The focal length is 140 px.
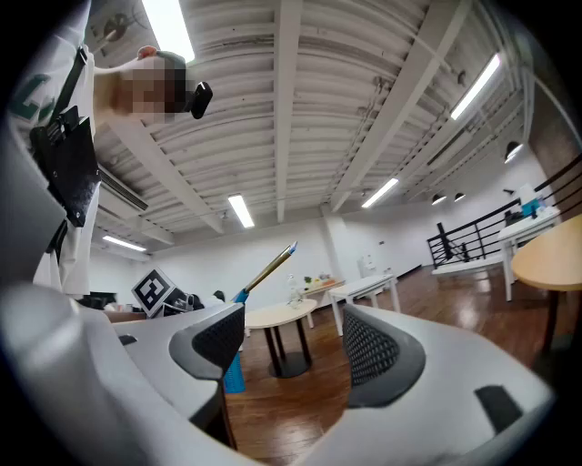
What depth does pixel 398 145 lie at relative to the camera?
5.857ft

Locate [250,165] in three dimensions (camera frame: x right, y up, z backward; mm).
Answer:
(-653, 1074, -1954)

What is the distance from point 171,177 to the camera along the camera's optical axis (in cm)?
146.5

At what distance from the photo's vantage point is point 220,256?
3188 millimetres

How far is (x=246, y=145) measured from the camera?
1.62m

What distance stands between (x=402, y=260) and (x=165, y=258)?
6.84m

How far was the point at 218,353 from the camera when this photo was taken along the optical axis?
68 millimetres

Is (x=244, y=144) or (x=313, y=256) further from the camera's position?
(x=313, y=256)

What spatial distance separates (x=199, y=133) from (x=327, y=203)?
307.6 centimetres

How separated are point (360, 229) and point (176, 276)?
5.14 m

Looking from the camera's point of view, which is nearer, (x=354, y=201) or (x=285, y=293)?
(x=285, y=293)

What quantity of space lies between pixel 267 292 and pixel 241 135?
3.11 metres

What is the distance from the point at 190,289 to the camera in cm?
293.0

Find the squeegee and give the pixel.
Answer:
(266, 268)

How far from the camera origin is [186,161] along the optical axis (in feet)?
5.02

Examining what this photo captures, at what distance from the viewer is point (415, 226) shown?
3.65 m

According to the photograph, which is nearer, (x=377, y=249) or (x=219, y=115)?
(x=219, y=115)

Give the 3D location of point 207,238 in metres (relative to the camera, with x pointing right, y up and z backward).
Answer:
(-2.212, -0.120, -3.253)
